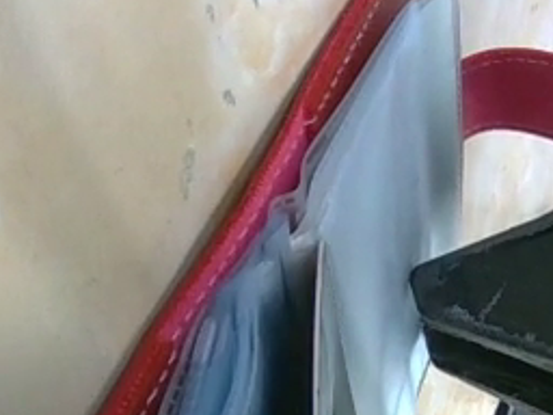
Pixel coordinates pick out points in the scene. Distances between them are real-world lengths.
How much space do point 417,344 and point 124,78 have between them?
0.381ft

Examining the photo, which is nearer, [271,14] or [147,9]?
[147,9]

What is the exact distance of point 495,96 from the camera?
0.692 feet

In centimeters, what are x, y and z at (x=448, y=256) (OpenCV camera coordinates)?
(3.5, 1.0, 18.8)

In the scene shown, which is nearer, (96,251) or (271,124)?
(96,251)

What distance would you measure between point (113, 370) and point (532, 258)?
101 millimetres

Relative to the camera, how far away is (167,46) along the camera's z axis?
0.360 feet

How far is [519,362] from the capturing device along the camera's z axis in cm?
19.0

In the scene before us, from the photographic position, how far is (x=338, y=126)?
0.145m

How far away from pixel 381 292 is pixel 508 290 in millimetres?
27

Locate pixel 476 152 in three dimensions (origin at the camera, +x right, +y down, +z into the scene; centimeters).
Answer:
(5.4, -1.4, 25.1)

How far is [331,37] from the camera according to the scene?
0.150 meters

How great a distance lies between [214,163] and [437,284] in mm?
76

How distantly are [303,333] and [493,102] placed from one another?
0.098 m

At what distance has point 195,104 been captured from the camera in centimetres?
11.7

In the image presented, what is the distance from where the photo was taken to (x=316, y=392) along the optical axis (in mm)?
135

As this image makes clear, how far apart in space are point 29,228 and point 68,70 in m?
0.016

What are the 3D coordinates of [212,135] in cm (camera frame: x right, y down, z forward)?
(-0.8, -0.9, 12.1)

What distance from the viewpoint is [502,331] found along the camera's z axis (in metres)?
0.174

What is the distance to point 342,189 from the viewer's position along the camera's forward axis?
0.476 ft

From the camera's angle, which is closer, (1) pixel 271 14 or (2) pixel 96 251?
(2) pixel 96 251
